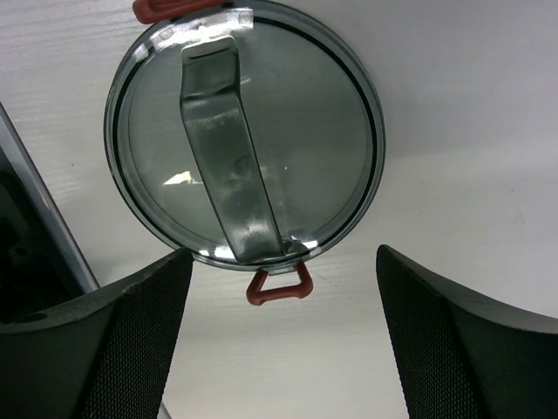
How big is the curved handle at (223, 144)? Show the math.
Actual size ~ 10.1 cm
Endpoints: (200, 45), (251, 262)
Apparent size = sqrt((251 - 200)**2 + (262 - 45)**2) = 223 px
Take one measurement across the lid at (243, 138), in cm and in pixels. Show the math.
Actual size ~ 14.4 cm
Endpoints: (109, 159), (381, 118)
Apparent size = sqrt((381 - 109)**2 + (159 - 118)**2) = 275 px
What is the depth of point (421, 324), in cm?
9.8
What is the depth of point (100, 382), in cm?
7.7
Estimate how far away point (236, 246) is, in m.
0.161
